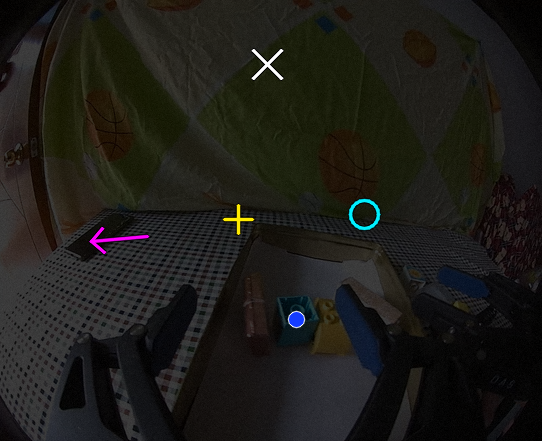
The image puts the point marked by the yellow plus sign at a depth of 42.3 centimeters.
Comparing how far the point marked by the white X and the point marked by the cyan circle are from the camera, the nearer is the point marked by the white X.
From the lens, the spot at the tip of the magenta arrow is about 28.4 centimeters away.
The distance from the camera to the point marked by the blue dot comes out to 16.9 centimeters.
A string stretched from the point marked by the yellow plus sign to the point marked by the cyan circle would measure 29.6 centimeters.
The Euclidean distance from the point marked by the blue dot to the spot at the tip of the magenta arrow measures 37.2 centimeters.
